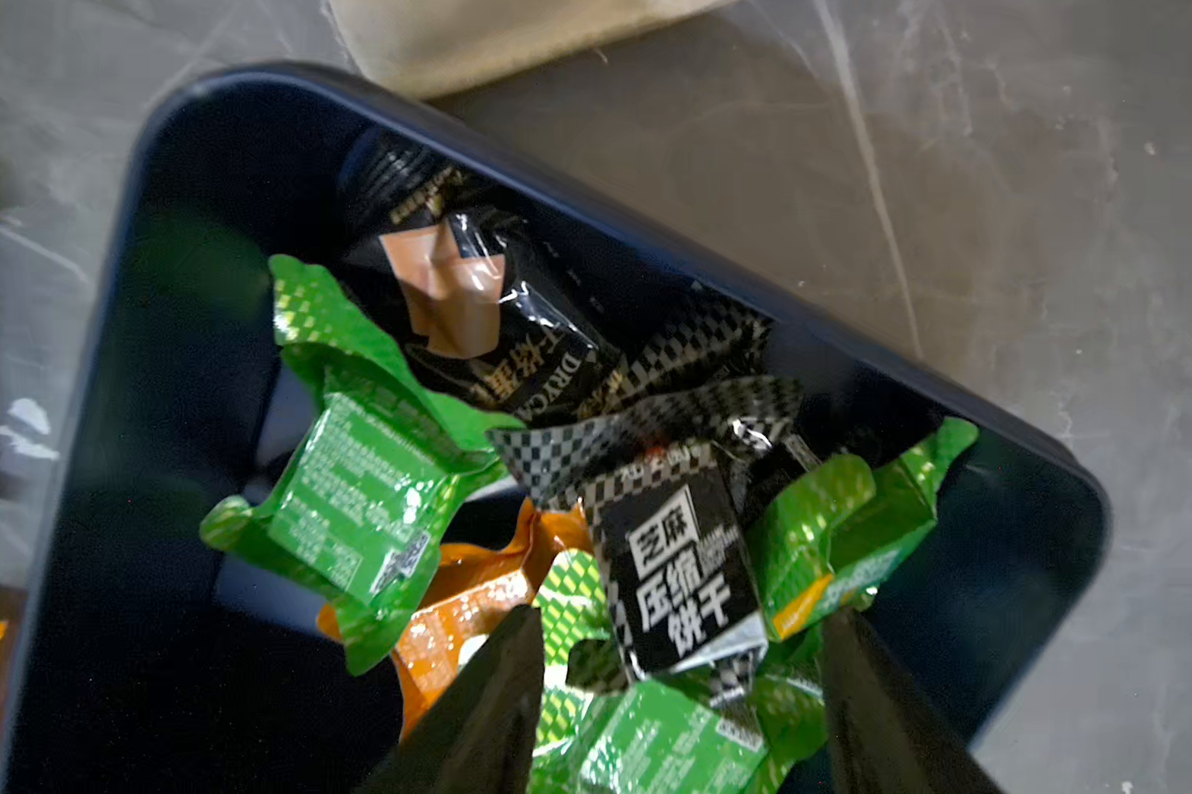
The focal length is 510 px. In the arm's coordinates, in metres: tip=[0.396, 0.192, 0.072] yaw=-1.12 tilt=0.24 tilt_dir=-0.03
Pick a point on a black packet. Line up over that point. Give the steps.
Black packet: pixel (680, 577)
Spot straight below the gripper: (665, 562)
Error right in the picture ≈ 0.003 m
Error up in the picture ≈ -0.003 m
Picture right, in the arm's axes = (cos(yaw), sin(yaw)) = (cos(-1.12), sin(-1.12)) = (0.436, -0.900)
Picture up, in the arm's axes = (-sin(yaw), cos(yaw)) = (0.900, 0.436)
Move = error right * picture right + error up * picture up = 0.003 * (0.436, -0.900) + (-0.003) * (0.900, 0.436) = (-0.001, -0.004) m
Target = tip + move = (0.396, 0.192) + (-0.001, -0.004) = (0.395, 0.188) m
Length of the move = sqrt((-0.001)^2 + (-0.004)^2) = 0.004 m
Lined up before the move (within 0.02 m)? 0.004 < 0.02, so yes
